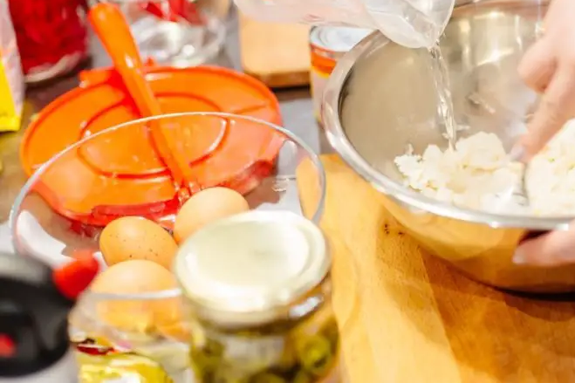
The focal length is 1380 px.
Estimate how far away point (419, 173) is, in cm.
91.5
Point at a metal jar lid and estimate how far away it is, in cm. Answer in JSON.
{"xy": [252, 266], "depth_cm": 68.4}
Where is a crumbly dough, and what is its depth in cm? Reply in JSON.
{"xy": [568, 158], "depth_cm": 91.8}
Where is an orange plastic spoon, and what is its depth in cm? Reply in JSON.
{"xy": [141, 90], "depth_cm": 96.7}
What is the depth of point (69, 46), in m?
1.042
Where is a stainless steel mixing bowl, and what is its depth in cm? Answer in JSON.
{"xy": [501, 106], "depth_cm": 98.8}
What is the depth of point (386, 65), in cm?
93.3
